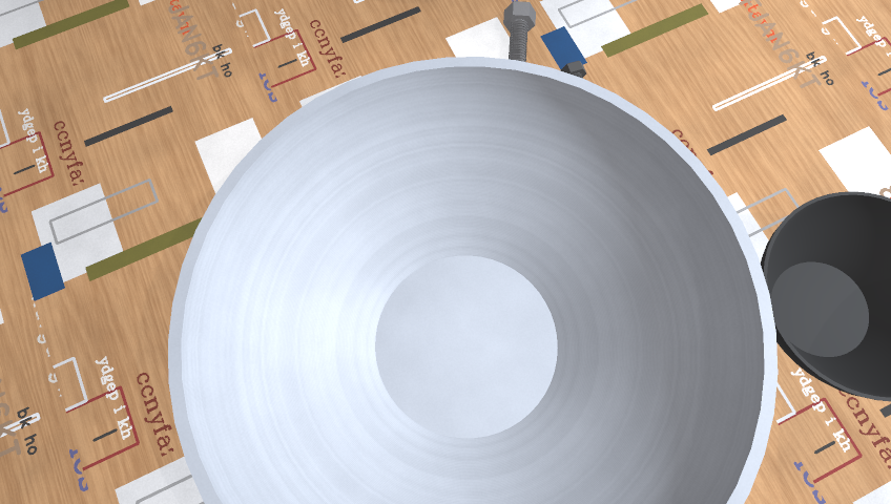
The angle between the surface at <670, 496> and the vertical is 38 degrees.
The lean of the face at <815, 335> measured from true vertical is 90 degrees.
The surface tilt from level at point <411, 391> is 0 degrees.
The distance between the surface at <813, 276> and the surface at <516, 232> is 15 centimeters.
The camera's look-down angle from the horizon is 73 degrees.
